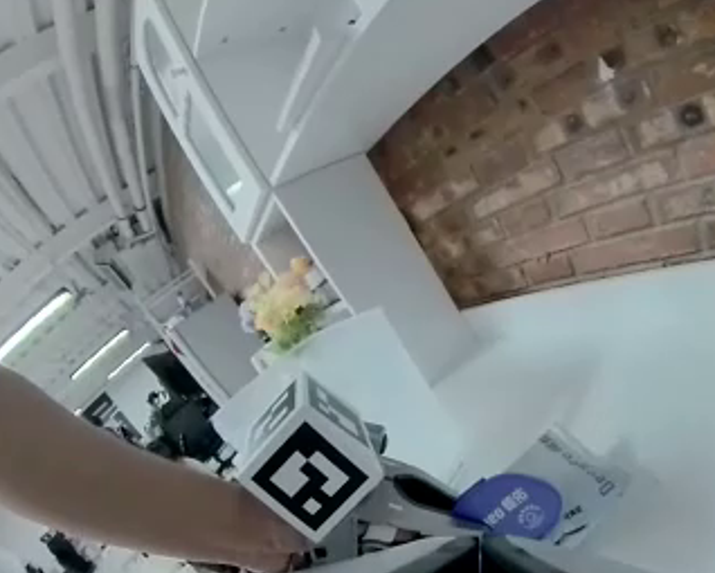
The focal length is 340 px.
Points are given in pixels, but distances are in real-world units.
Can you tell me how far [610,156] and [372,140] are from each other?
467 mm

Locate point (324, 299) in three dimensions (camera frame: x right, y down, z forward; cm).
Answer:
(-7.6, 3.0, 82.7)

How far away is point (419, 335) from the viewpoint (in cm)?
73.6

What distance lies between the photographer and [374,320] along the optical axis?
17.55 inches

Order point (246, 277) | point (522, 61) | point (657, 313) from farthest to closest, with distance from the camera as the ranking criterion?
point (246, 277) > point (522, 61) > point (657, 313)

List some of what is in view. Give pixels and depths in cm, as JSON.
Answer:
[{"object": "packet", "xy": [536, 506], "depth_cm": 21.1}]

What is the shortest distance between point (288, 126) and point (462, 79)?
12.84 inches

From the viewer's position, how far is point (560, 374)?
0.446 meters

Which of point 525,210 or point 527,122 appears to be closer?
point 527,122

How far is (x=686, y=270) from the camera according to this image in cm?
34.2

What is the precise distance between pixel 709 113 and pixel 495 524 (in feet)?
1.889

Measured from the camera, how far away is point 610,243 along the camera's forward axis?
497mm

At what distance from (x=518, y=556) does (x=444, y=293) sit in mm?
744

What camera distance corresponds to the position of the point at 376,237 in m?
0.747

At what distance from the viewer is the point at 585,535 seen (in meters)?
0.198

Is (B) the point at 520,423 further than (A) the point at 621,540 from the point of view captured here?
Yes

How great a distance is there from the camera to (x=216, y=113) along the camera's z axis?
26.19 inches

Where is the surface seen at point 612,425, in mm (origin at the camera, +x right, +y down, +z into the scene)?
(284, 152, 289)
